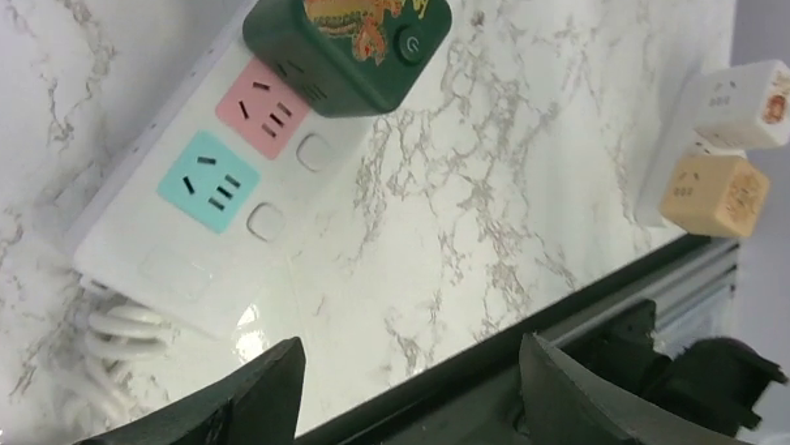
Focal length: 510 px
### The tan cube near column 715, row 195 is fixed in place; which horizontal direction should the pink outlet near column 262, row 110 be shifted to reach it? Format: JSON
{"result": "right"}

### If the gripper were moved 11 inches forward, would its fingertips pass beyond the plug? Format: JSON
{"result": true}

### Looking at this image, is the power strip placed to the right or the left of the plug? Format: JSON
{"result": "left"}

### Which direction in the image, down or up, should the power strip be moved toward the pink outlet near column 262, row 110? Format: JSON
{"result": "up"}

